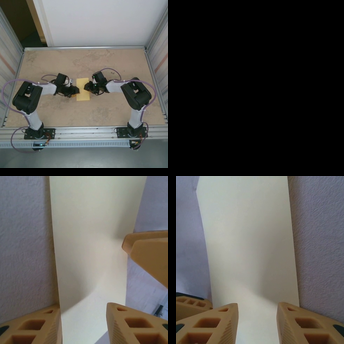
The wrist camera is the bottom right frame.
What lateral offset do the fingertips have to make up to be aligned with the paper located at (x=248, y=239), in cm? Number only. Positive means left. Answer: 0.8
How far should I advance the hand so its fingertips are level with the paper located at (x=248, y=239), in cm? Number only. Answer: 2.7
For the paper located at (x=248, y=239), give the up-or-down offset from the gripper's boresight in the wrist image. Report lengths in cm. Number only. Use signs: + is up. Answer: 4.0
